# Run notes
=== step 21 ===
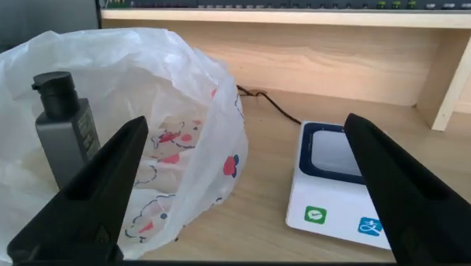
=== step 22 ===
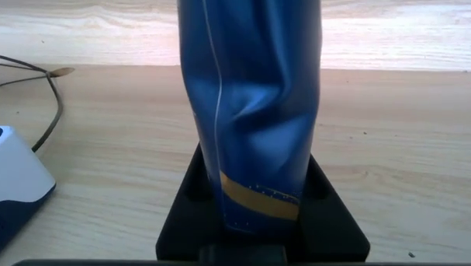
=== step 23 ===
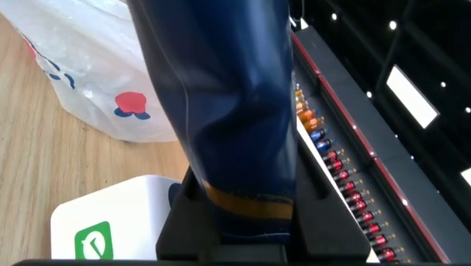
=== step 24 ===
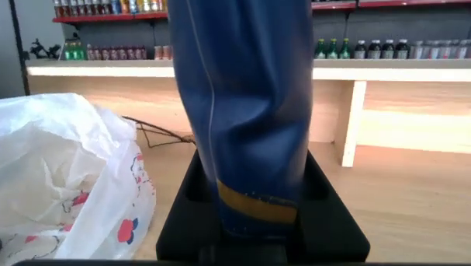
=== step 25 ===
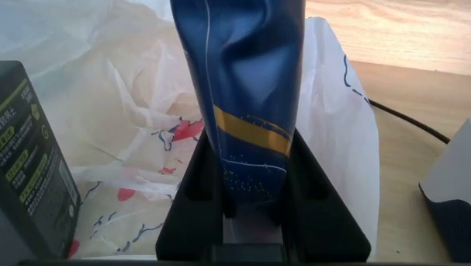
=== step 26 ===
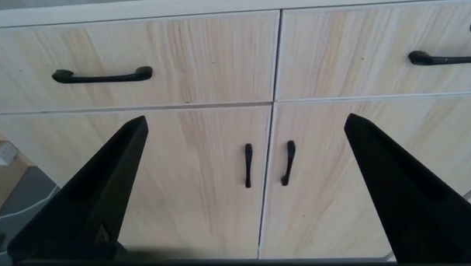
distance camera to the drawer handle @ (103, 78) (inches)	12.7
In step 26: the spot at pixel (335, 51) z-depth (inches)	13.4
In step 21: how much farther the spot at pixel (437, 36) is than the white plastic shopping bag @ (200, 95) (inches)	3.0
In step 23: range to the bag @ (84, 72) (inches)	5.8
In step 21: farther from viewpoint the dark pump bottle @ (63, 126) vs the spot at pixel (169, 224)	dark pump bottle @ (63, 126)
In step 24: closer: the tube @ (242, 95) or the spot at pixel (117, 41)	tube @ (242, 95)
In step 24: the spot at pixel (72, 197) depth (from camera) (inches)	15.2
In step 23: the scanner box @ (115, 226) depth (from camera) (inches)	4.5
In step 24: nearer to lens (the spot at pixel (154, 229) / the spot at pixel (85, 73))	spot at pixel (154, 229)
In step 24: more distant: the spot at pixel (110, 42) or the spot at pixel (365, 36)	spot at pixel (110, 42)
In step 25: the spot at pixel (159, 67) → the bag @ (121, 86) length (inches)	1.7
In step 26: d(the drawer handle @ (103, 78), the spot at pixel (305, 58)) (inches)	10.5
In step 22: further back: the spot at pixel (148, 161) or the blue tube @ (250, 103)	spot at pixel (148, 161)
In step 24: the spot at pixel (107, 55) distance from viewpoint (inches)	75.2
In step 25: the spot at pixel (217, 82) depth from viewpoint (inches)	2.3
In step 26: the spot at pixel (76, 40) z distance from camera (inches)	11.6
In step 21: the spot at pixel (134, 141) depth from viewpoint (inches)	4.0
